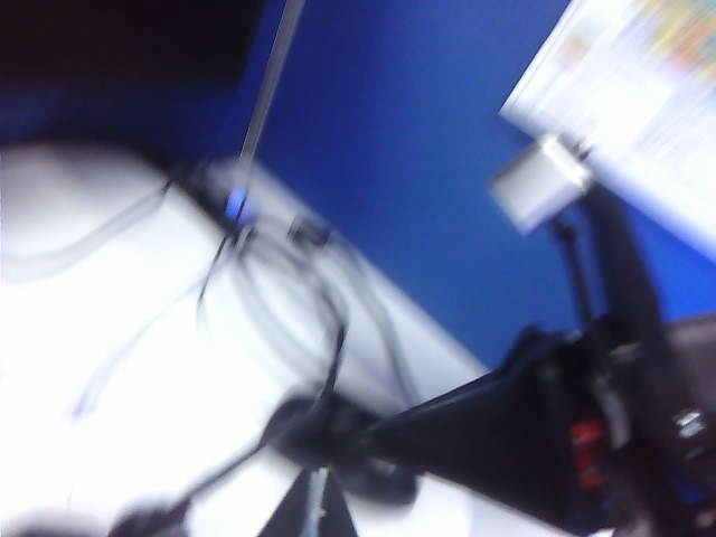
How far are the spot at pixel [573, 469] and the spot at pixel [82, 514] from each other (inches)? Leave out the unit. 8.5
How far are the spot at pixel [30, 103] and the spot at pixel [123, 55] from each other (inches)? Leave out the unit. 7.2
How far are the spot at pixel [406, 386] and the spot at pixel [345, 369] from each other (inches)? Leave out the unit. 2.6
